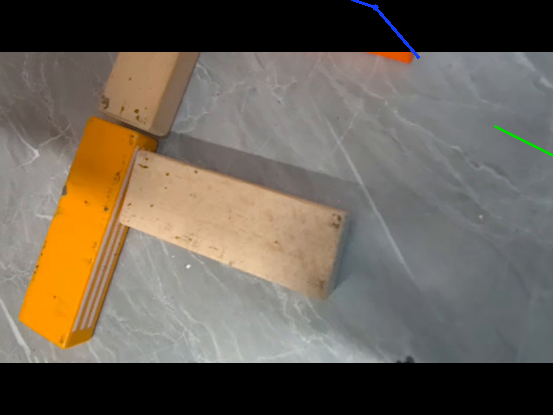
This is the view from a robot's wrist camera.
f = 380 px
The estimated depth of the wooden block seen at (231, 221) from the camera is 14.1 cm.
